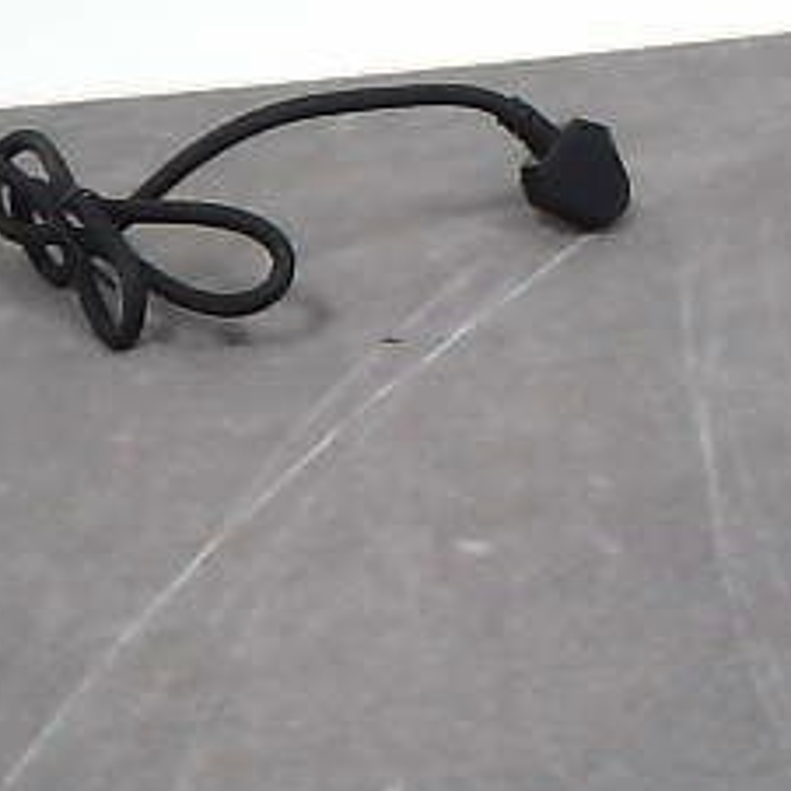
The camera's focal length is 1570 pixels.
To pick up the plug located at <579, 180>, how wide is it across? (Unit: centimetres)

It measures about 3.4 cm.

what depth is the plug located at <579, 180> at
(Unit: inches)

Somewhere near 20.8 in.

